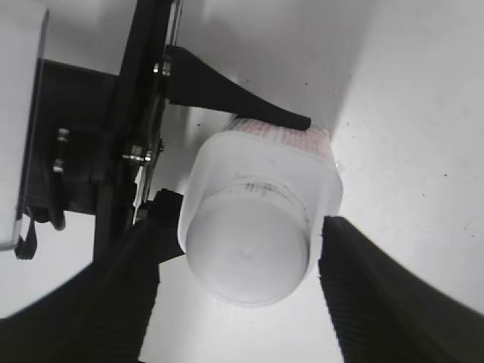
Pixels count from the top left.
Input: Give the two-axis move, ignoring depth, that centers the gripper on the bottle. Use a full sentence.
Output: Aligning the claw with the bottle in the tool frame takes 0.8 cm to the right and 1.8 cm up.
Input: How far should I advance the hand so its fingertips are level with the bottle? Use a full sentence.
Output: The approach-axis offset between the TCP and the bottle is 0.9 cm.
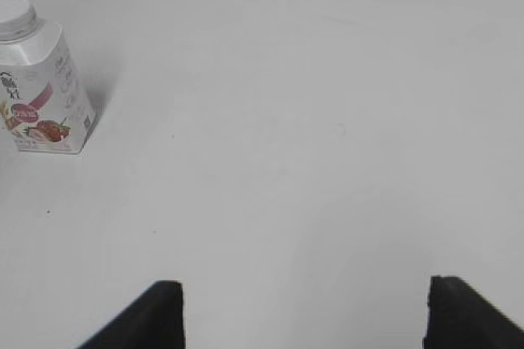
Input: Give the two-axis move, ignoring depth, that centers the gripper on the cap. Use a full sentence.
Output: Aligning the claw with the cap in the tool frame takes 20.5 cm to the left and 4.1 cm up.
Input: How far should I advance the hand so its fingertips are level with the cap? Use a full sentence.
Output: The approach-axis offset between the TCP and the cap is 29.5 cm.
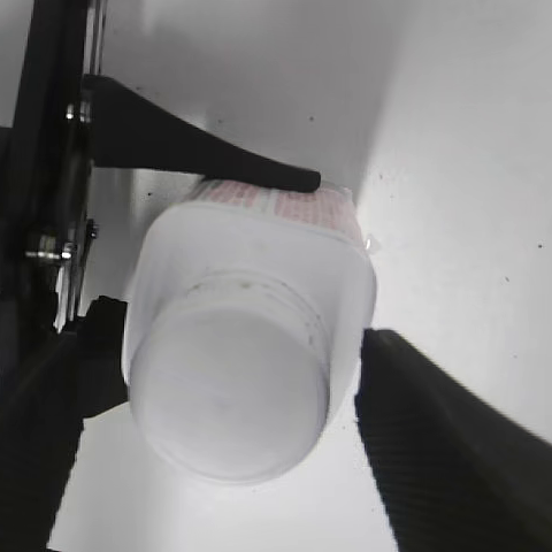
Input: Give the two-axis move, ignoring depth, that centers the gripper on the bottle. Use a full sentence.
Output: Aligning the claw with the bottle in the tool frame takes 0.7 cm to the right and 1.9 cm up.
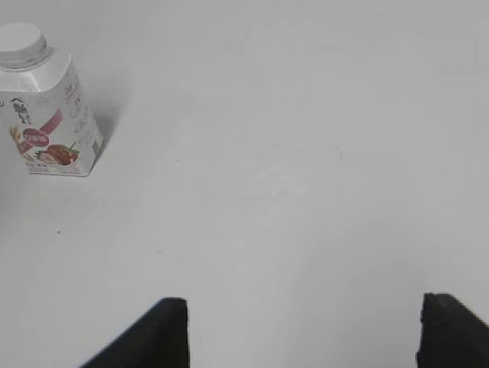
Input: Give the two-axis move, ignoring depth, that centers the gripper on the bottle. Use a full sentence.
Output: Aligning the claw with the bottle in the tool frame takes 20.0 cm to the left and 1.5 cm up.
